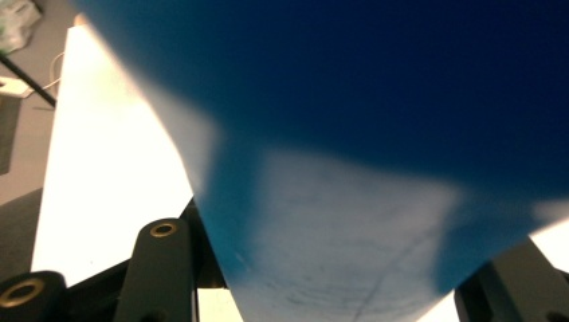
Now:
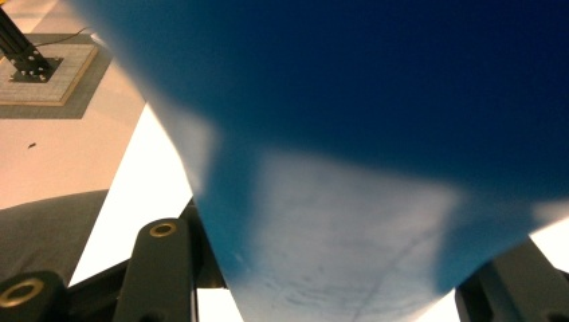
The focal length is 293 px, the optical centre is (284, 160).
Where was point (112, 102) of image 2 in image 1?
[37, 146]
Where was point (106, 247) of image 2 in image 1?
[58, 204]
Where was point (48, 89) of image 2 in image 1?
out of view
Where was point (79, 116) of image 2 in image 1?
[5, 170]
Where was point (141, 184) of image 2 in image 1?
[74, 151]
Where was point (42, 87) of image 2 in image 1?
out of view
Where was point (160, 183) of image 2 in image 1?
[91, 144]
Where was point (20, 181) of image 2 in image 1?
out of view
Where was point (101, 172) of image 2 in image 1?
hidden
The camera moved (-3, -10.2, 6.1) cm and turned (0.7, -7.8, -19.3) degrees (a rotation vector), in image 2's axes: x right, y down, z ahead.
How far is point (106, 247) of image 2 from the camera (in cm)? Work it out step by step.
Match in image 1: (58, 204)
Lens distortion: small
Without the rotation = (58, 204) rotated by (-0.7, 7.8, 19.3) degrees = (113, 139)
Shift in y = 139 - 247 = -108 px
Pixels from centre = 139 - 160 = -21 px
Depth = (focal length × move down - pixels from centre × move ahead) / shift = (293 × (-10.2) - (-21) × 6.1) / (-108) = (-2988.6 - (-128.1)) / (-108) = -2860.5 / (-108) = 26.5 cm
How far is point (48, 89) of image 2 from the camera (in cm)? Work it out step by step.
Match in image 1: out of view, so can't triangulate
Estimated depth ≈ 134.4 cm
